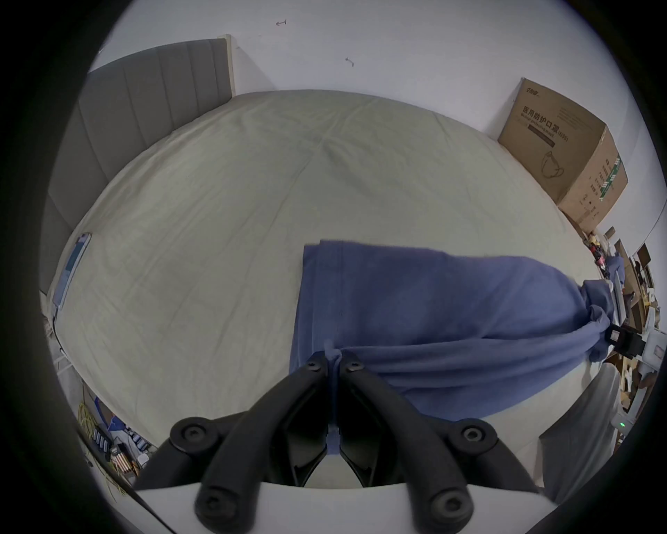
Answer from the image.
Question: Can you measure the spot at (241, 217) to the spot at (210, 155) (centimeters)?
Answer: 20.8 centimetres

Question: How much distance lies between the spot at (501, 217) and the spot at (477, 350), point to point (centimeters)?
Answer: 25.9 centimetres

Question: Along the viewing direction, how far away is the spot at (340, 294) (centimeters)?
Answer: 15.2 centimetres

